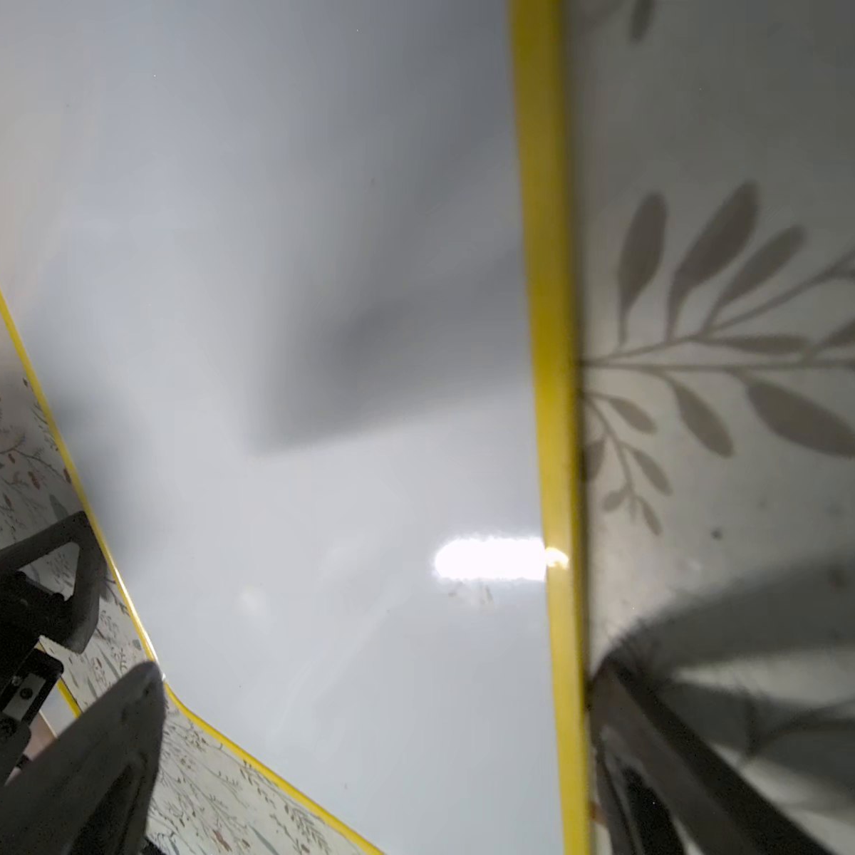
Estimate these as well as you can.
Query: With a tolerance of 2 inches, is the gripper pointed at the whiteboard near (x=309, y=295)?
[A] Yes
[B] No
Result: B
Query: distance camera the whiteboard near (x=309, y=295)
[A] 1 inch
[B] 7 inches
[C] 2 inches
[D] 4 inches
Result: D
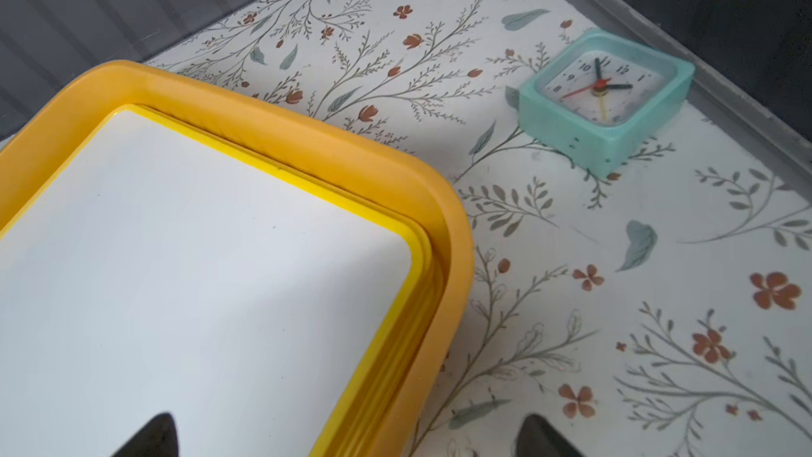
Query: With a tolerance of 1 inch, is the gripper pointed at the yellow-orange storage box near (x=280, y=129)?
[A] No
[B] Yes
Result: A
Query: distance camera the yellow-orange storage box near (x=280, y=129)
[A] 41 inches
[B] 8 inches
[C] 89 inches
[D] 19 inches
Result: B
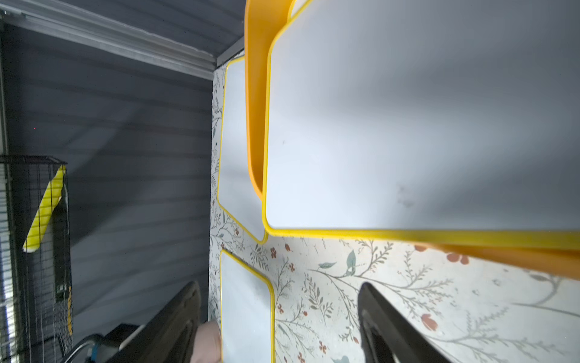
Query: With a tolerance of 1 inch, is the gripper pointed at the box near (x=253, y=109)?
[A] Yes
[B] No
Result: B
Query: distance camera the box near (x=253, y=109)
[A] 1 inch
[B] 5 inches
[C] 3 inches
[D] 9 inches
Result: D
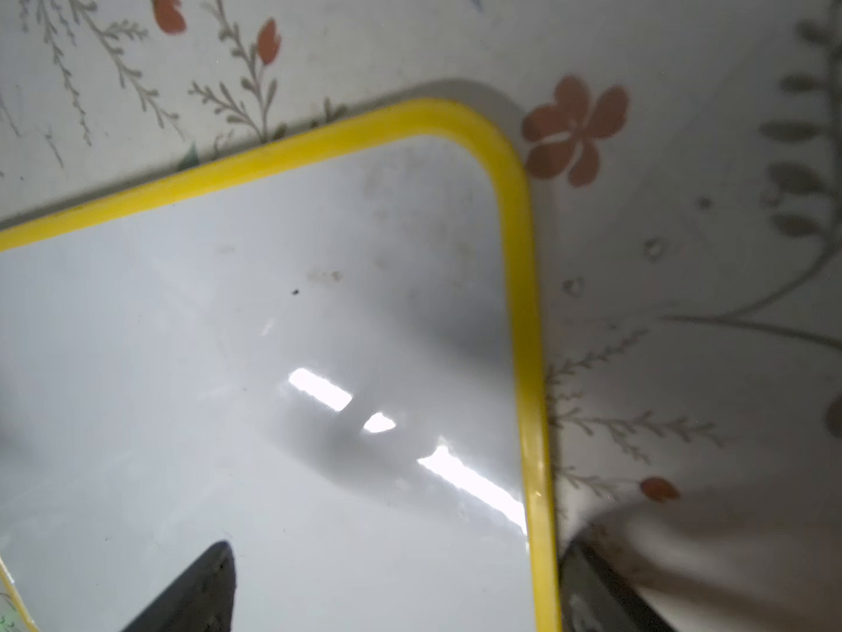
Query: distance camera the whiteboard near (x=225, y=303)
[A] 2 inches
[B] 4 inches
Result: B
